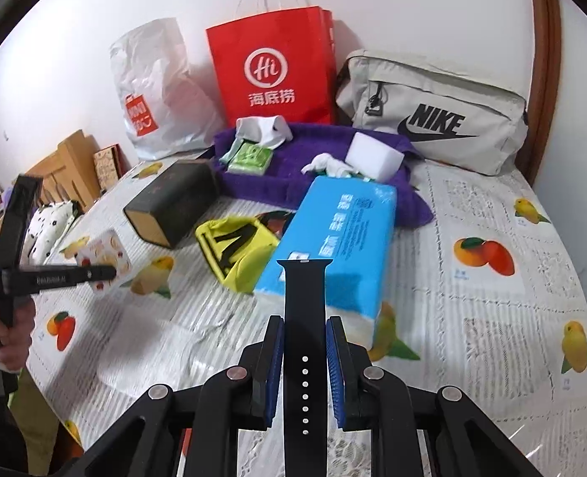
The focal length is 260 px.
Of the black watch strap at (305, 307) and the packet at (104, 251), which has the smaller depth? Looks like the black watch strap.
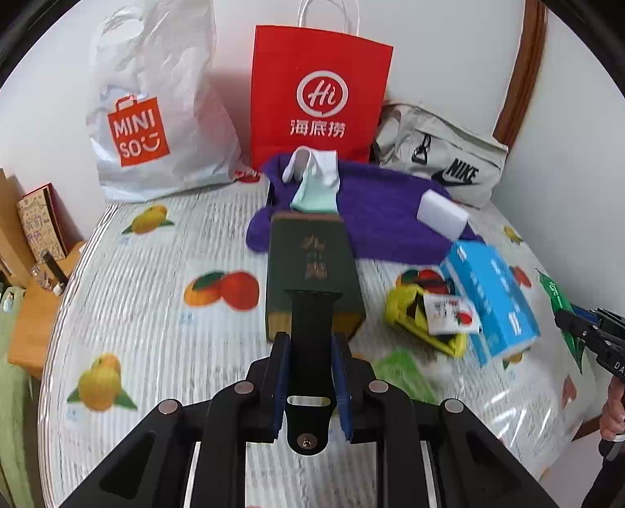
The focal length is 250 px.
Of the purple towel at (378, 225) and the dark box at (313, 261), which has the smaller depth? Looks like the dark box.
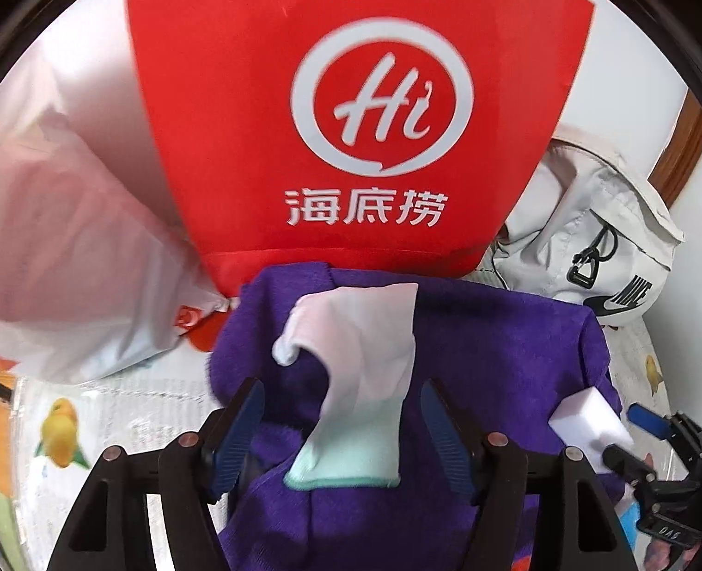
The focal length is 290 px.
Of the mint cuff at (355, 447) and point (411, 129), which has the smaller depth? Looks like point (411, 129).
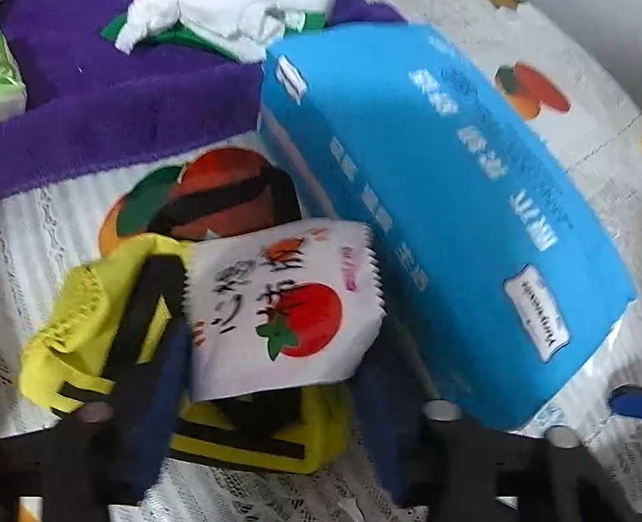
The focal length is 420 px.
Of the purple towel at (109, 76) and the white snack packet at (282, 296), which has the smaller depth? Looks like the white snack packet.
